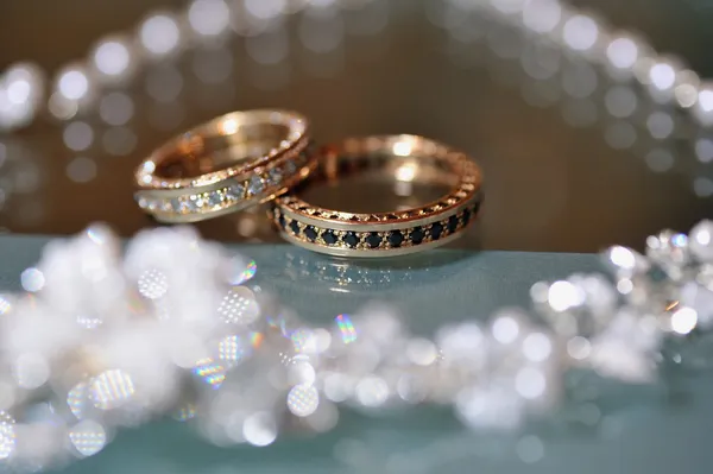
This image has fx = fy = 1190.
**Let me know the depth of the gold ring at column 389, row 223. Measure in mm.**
115 mm, roughly.

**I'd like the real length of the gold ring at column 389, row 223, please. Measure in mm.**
21 mm end to end.

